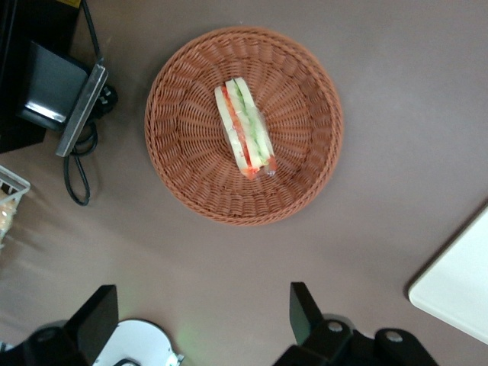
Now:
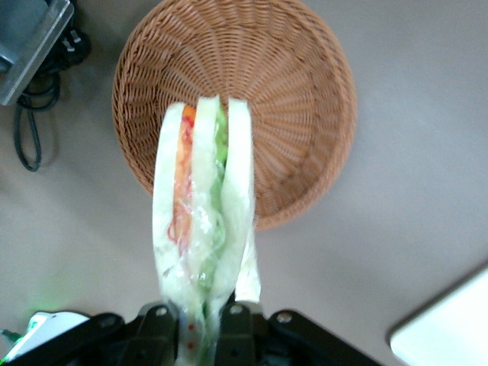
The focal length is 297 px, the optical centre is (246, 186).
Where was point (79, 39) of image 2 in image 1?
[109, 92]
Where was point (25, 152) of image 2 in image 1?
[75, 191]
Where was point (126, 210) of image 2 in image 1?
[166, 223]
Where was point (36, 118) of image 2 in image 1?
[82, 161]
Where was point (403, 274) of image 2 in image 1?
[408, 235]
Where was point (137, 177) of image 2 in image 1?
[175, 194]
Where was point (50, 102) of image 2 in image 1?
[92, 146]
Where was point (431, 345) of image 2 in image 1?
[444, 291]
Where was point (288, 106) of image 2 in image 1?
[286, 114]
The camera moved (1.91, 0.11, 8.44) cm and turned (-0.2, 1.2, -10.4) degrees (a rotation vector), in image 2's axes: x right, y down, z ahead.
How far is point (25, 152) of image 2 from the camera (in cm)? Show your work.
Match in image 1: (75, 191)
Lens distortion: small
Corrected for the turn = (75, 191) rotated by (0.2, -1.2, 10.4) degrees = (69, 158)
Disparity in x = 69 - 25 = 44 px
Pixels from centre = 69 - 246 = -177 px
Depth = (focal length * move right - pixels from centre * move ahead) / disparity = (297 * 1.91 - (-177) * 8.44) / 44 = (567.27 - (-1493.88)) / 44 = 2061.15 / 44 = 46.8 cm
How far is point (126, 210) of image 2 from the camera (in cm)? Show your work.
Match in image 1: (166, 223)
Lens distortion: small
Corrected for the turn = (166, 223) rotated by (0.2, -1.2, 10.4) degrees = (154, 206)
Disparity in x = 154 - 126 = 28 px
Pixels from centre = 154 - 246 = -92 px
Depth = (focal length * move right - pixels from centre * move ahead) / disparity = (297 * 1.91 - (-92) * 8.44) / 28 = (567.27 - (-776.48)) / 28 = 1343.75 / 28 = 48.0 cm
